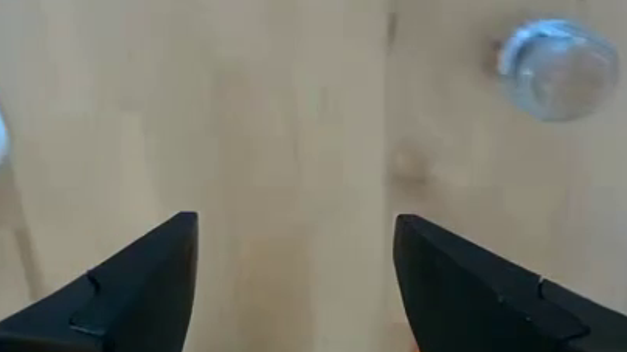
point (551, 315) or point (51, 220) nearer to camera
Answer in JSON. -> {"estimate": "point (551, 315)"}
How far from the camera would you say point (45, 194) is? (in mm) Answer in JSON. -> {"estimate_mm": 311}
Point (371, 231) vs point (511, 8), which is nearer the lens? Answer in JSON. -> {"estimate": "point (511, 8)"}
Estimate the real-world distance between point (51, 220) and point (45, 194). (in mm) Answer in JSON. -> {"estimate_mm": 20}
Quick check: how far is point (449, 158) from point (371, 231)? (in mm) Answer in JSON. -> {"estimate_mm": 63}
Tell me how far into the scene point (359, 67) sits, measured from the camera. (in mm) Answer in JSON. -> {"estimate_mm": 272}
